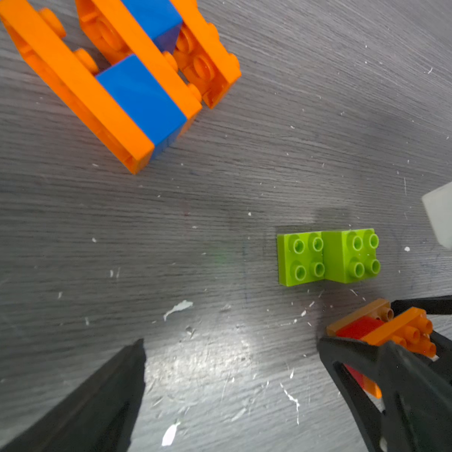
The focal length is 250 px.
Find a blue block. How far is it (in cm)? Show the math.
Position in the image: (126, 79)
Endpoints: (128, 114), (163, 89)
Size in pixels = √((163 - 128)² + (114 - 89)²) = 43 px
True size ≈ 1.8 cm
Depth = focal length × true size / size in pixels = 250 × 1.8 / 43 = 10.5 cm
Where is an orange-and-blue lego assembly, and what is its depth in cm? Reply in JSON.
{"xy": [136, 104], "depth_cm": 10.5}
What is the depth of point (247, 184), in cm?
16.3
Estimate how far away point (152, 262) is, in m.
0.13
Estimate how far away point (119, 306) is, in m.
0.12
